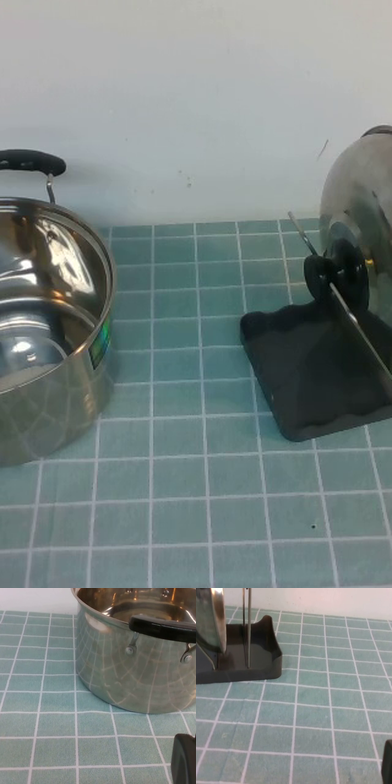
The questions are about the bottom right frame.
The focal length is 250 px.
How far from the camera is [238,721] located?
1.023 ft

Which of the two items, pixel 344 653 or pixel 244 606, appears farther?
pixel 244 606

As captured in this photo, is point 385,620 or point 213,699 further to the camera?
point 385,620

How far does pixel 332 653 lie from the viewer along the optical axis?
17.29 inches

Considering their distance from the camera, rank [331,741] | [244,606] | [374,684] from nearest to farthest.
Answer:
[331,741], [374,684], [244,606]

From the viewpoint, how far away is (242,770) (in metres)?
0.26

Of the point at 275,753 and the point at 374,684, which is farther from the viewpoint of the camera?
the point at 374,684

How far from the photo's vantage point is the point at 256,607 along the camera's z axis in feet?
1.84

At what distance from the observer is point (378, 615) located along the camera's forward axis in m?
0.56

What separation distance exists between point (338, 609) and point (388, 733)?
33.7 cm

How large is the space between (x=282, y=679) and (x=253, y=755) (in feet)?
0.45

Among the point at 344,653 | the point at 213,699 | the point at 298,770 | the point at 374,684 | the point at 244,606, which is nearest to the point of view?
the point at 298,770

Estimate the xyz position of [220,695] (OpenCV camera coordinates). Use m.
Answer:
(-0.101, 0.014, 0.345)

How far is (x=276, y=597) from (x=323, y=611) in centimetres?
10.9

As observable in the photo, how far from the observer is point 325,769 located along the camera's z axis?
0.27m

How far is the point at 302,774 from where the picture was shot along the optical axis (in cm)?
26.2

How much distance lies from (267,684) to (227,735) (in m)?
0.10

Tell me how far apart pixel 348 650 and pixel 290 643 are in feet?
0.35

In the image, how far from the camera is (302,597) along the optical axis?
54.3cm

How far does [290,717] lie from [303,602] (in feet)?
1.06

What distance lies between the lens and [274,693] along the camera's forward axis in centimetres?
35.4

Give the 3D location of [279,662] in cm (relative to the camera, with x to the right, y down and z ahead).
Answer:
(-2.2, -3.4, 36.5)

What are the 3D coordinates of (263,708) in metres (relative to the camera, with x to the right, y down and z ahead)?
(-0.040, 0.030, 0.330)
